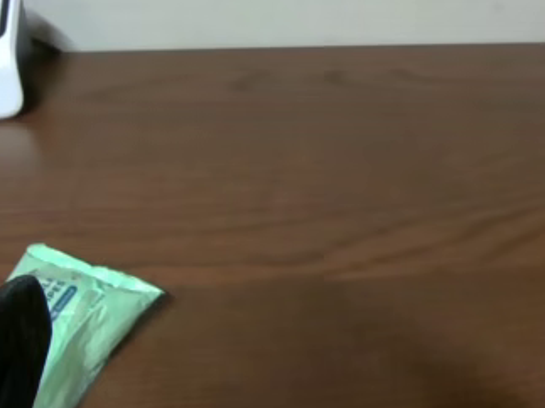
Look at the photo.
Input: On which side, left or right, of the fingers is the packet at (x=97, y=297)?
Output: left
Input: Estimate the distance from the camera to the packet at (x=97, y=297). Answer in centimeters.
Output: 27.0 cm
